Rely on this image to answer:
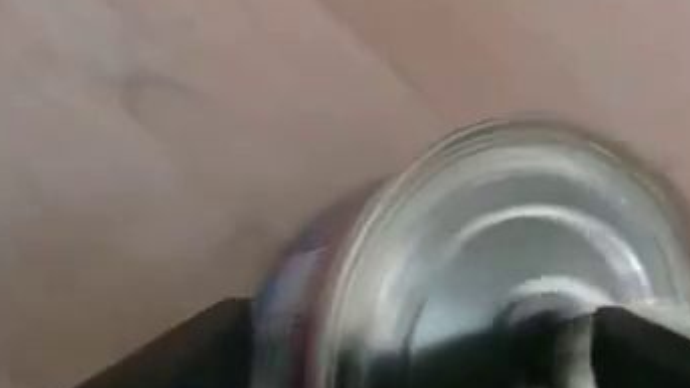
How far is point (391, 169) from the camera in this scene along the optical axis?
145 mm

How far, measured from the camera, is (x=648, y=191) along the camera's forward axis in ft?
0.383

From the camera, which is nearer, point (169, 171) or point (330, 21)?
point (169, 171)

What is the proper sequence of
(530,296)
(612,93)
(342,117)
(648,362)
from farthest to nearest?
(612,93)
(342,117)
(530,296)
(648,362)

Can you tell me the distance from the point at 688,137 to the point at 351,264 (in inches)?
5.69

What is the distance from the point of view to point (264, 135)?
134 mm

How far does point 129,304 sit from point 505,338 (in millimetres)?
66

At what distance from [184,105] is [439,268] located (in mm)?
60

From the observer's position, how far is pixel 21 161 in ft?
0.371

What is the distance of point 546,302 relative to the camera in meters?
0.107

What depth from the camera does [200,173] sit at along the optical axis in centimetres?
12.7

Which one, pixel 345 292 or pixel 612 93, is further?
pixel 612 93

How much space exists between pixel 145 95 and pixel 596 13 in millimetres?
128

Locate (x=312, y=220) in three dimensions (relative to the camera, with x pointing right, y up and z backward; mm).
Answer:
(-7, -5, -135)

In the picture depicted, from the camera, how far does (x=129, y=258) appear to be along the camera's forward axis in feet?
0.388

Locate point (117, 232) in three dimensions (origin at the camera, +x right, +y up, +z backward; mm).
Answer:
(-41, -7, -118)

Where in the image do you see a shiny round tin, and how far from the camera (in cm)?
(526,312), 10.5 cm

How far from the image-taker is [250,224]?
129mm
